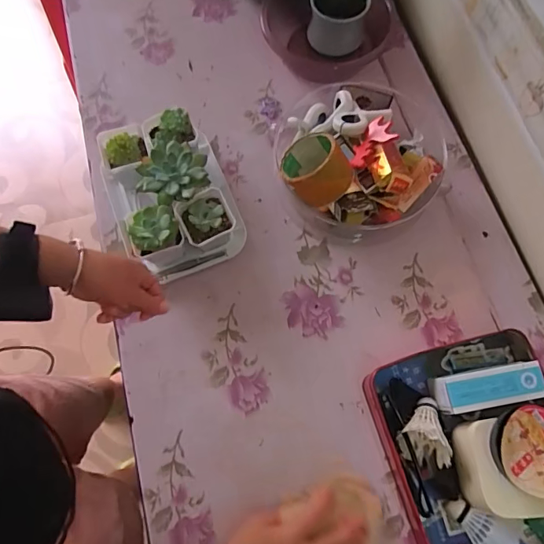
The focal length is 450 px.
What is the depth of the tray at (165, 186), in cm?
66.8
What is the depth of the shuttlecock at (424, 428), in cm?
56.3
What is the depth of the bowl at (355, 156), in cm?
67.6
